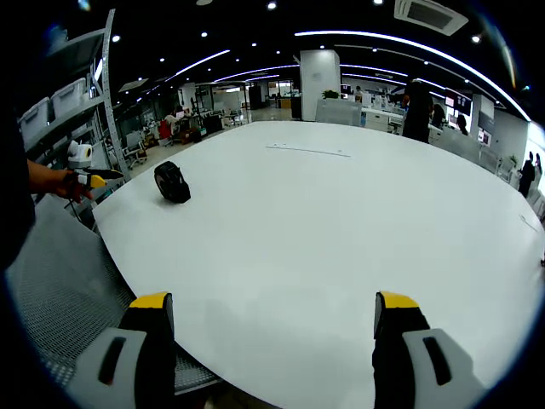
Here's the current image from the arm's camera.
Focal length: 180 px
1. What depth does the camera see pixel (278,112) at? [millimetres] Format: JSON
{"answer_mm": 5537}
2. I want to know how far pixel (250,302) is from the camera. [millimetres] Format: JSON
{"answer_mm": 177}
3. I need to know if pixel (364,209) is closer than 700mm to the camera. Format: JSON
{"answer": true}
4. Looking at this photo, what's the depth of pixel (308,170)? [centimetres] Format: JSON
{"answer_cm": 43}
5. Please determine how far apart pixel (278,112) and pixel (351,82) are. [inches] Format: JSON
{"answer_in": 123}
